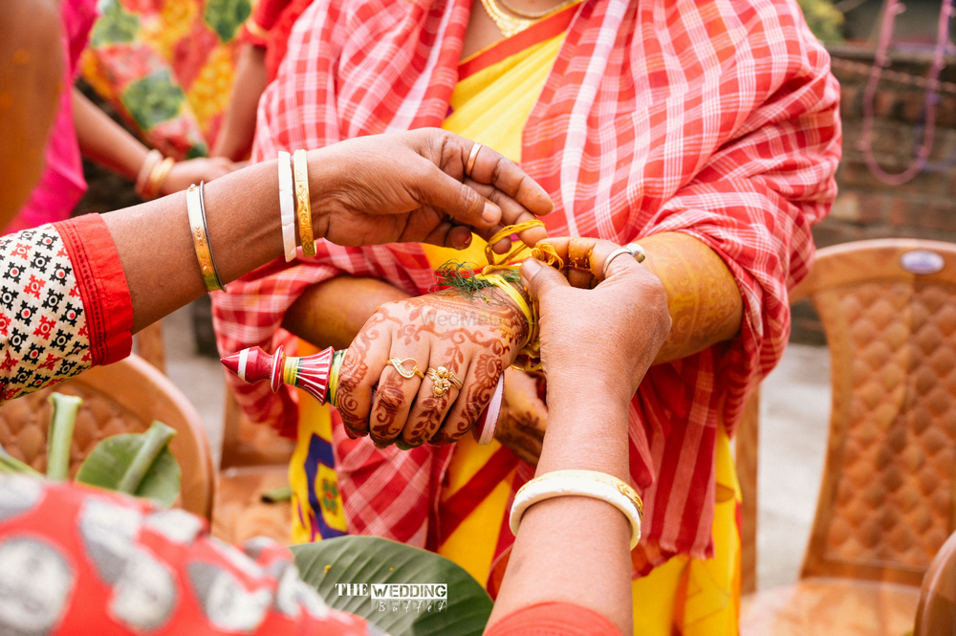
(1) Which item takes up more length in the real world, the gold bangle located at x=201, y=239 or the decorative red and white object located at x=327, y=379?
Solution: The decorative red and white object.
(2) How far is the gold bangle located at x=201, y=239 from me, looking through this camera?
Solution: 64.1 centimetres.
(3) closer to camera: the decorative red and white object located at x=327, y=379 or the white bangle located at x=580, y=489?
Solution: The white bangle.
(4) What's the depth to the red sleeve cuff located at x=99, y=287?
Solution: 61.6 centimetres.
(5) The white bangle located at x=580, y=489 — how long is it?
Solution: 6.1 centimetres.
